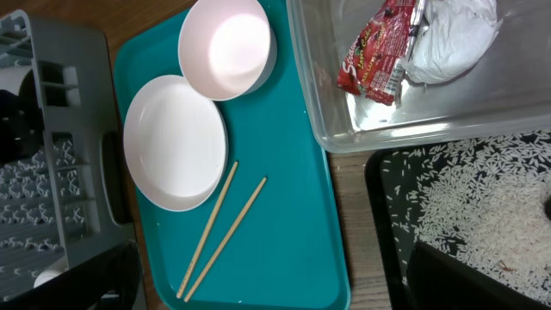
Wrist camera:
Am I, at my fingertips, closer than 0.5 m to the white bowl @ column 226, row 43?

Yes.

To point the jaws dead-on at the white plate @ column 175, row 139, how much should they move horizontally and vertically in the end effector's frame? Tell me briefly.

Go 0.145 m to the left and 0.078 m down.

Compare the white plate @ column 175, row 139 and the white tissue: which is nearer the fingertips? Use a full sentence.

Between the white plate @ column 175, row 139 and the white tissue, the end effector is closest to the white tissue.

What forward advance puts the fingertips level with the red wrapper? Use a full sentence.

Along the tool axis, the red wrapper sits beyond the tool tip by 0.204 m.

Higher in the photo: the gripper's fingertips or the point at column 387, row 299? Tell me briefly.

The gripper's fingertips are higher in the photo.

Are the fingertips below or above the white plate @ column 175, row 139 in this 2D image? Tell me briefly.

In the 2D image, the fingertips are below the white plate @ column 175, row 139.

